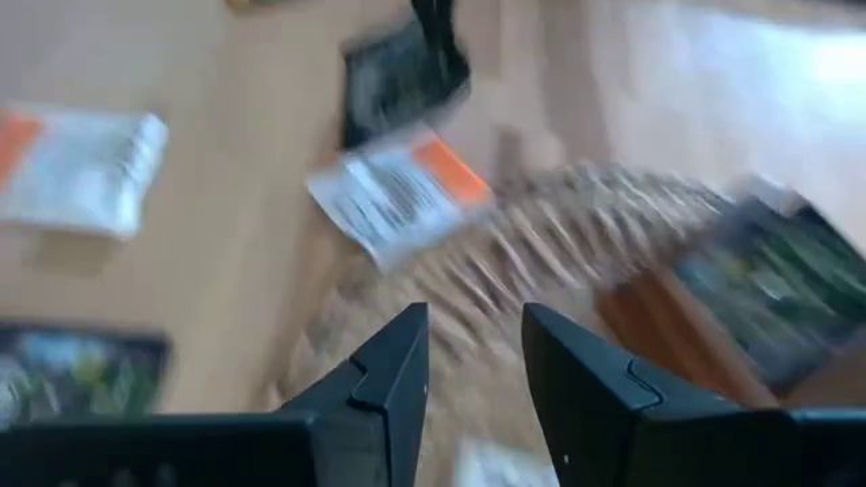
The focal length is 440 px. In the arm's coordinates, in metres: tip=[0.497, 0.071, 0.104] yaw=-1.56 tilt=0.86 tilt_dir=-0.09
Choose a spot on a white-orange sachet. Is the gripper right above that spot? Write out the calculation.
White-orange sachet: pixel (393, 190)
Spot straight below the gripper: (440, 390)
Offset right in the picture ≈ -0.027 m
Offset up in the picture ≈ 0.104 m
Picture right, in the arm's axes = (cos(yaw), sin(yaw)) = (cos(-1.56), sin(-1.56)) = (0.011, -1.000)
Picture up, in the arm's axes = (-sin(yaw), cos(yaw)) = (1.000, 0.011)
Move = offset right × picture right + offset up × picture up = -0.027 × (0.011, -1.000) + 0.104 × (1.000, 0.011) = (0.104, 0.028) m
New position = tip + move = (0.497, 0.071) + (0.104, 0.028) = (0.601, 0.099) m
Distance to move = √(0.104² + 0.028²) = 0.108 m
Lined up (within 0.02 m)? 0.108 ≥ 0.02, so no
